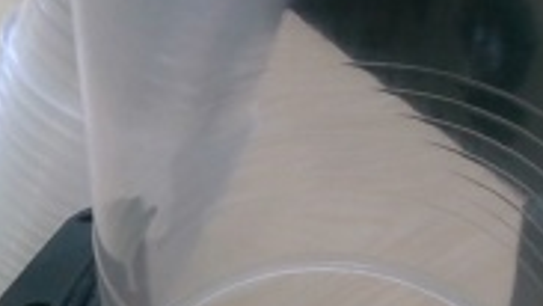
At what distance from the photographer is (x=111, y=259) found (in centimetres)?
7.4

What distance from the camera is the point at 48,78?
0.496ft

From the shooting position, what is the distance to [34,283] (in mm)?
75

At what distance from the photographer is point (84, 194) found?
6.33 inches

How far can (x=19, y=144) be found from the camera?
0.158 meters

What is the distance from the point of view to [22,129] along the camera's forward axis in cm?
15.7
